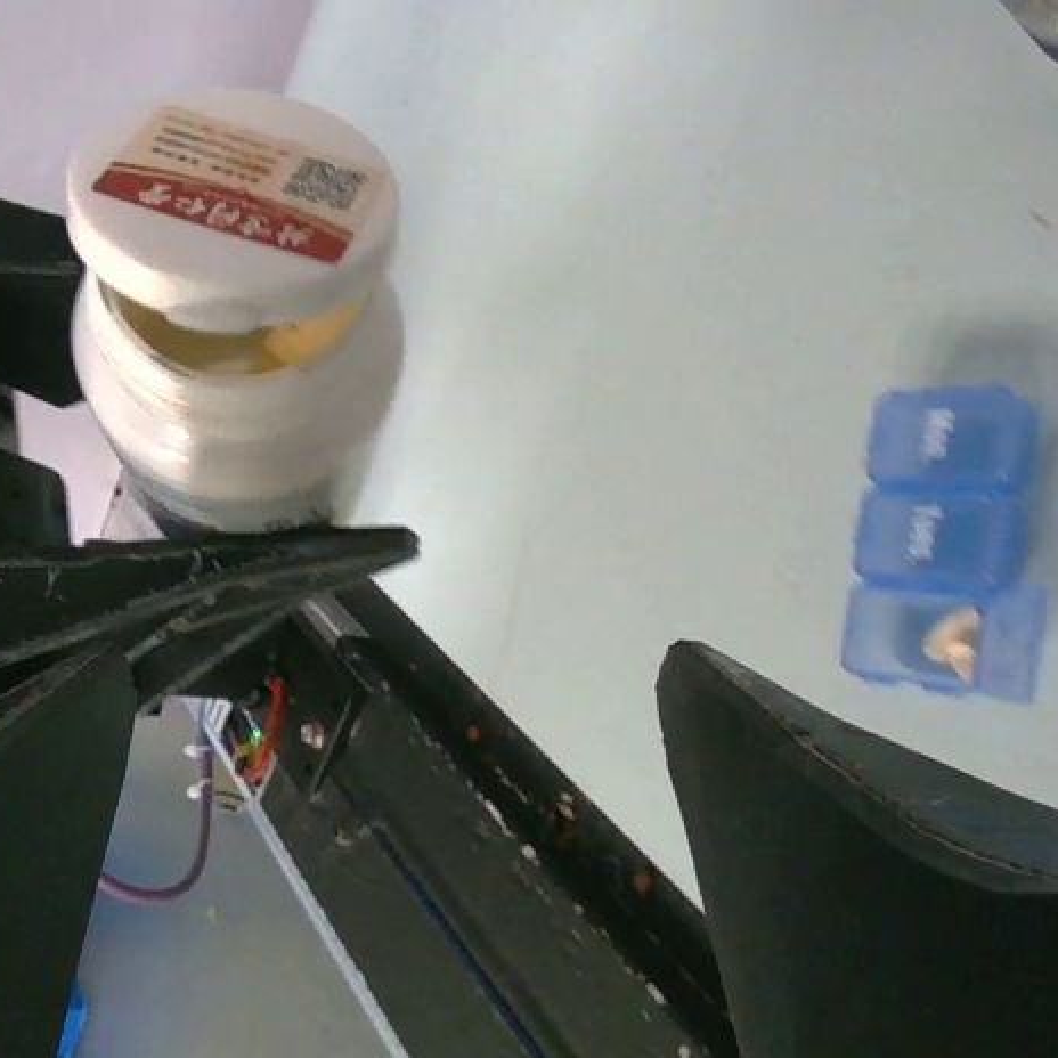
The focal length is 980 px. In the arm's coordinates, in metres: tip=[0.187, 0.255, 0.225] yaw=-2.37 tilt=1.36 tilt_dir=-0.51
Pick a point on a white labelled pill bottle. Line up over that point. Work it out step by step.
White labelled pill bottle: at (238, 320)
Spot straight below the gripper: (1002, 761)
Offset right in the picture ~ 0.028 m (measured parallel to the ground, though from here the point appears left of the landing spot)
Offset up in the picture ~ 0.029 m
Picture right, in the arm's axes = (cos(yaw), sin(yaw)) = (cos(-2.37), sin(-2.37)) = (-0.717, -0.697)
Picture up, in the arm's axes = (-sin(yaw), cos(yaw)) = (0.697, -0.717)
Move = offset right * picture right + offset up * picture up = 0.028 * (-0.717, -0.697) + 0.029 * (0.697, -0.717) = (0.000, -0.040) m
Target = tip + move = (0.187, 0.255) + (0.000, -0.040) = (0.187, 0.215) m
Distance to move = sqrt(0.000**2 + (-0.040)**2) = 0.040 m
Already lined up (within 0.02 m)? 0.040 >= 0.02, so no
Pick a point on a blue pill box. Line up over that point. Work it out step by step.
Blue pill box: at (956, 432)
Spot straight below the gripper: (1002, 761)
Offset right in the picture ~ 0.015 m (measured parallel to the ground, though from here the point appears left of the landing spot)
Offset up in the picture ~ 0.087 m
Picture right, in the arm's axes = (cos(yaw), sin(yaw)) = (cos(-2.37), sin(-2.37)) = (-0.717, -0.697)
Picture up, in the arm's axes = (-sin(yaw), cos(yaw)) = (0.697, -0.717)
Move = offset right * picture right + offset up * picture up = 0.015 * (-0.717, -0.697) + 0.087 * (0.697, -0.717) = (0.050, -0.073) m
Target = tip + move = (0.187, 0.255) + (0.050, -0.073) = (0.237, 0.182) m
Distance to move = sqrt(0.050**2 + (-0.073)**2) = 0.088 m
Already lined up (within 0.02 m)? 0.088 >= 0.02, so no
